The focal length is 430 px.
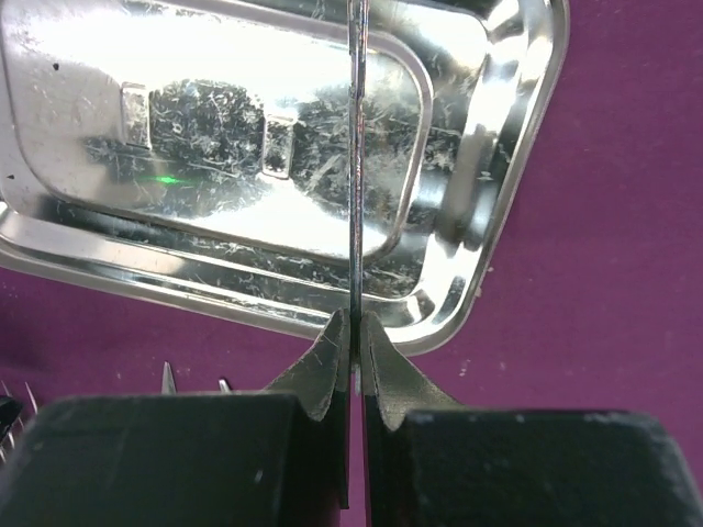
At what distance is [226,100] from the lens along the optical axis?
168 mm

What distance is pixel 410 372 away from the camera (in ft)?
0.30

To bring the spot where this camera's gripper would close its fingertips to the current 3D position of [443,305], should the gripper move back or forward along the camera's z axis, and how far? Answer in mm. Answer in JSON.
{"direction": "forward", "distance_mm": 48}

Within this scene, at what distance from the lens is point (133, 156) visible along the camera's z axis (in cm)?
18.3

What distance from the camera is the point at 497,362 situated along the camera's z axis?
8.32 inches

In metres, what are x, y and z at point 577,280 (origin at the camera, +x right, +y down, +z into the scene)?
(0.095, 0.004, 0.187)

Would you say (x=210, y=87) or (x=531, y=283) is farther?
(x=531, y=283)

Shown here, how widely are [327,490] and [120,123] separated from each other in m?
0.17

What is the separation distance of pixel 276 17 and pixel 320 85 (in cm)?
2.7

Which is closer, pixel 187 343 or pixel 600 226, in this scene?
pixel 600 226

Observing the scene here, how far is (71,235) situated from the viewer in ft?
0.67

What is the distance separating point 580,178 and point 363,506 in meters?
0.23

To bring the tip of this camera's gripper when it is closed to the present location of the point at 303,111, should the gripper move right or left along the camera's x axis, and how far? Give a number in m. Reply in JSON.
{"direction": "left", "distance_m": 0.021}

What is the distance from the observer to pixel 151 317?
222mm

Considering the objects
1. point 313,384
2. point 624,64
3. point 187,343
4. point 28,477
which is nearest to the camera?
point 28,477

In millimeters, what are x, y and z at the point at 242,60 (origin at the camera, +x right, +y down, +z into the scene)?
(-44, -79, 161)

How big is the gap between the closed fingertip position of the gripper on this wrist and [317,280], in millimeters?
55

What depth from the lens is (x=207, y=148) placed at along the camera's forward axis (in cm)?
17.8

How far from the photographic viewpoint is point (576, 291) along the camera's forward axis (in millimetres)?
190

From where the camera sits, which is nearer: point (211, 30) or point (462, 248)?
point (211, 30)

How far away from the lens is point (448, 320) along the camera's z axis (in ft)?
0.65

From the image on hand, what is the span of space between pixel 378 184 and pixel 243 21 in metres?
0.08

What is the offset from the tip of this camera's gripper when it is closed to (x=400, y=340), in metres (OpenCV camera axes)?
(0.020, 0.015, 0.055)

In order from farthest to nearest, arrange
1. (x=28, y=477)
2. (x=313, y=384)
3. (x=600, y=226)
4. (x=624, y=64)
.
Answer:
(x=600, y=226)
(x=624, y=64)
(x=313, y=384)
(x=28, y=477)

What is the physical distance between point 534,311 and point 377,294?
0.236ft

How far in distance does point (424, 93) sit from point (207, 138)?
0.291 ft

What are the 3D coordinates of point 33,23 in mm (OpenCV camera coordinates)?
(-124, -94, 163)
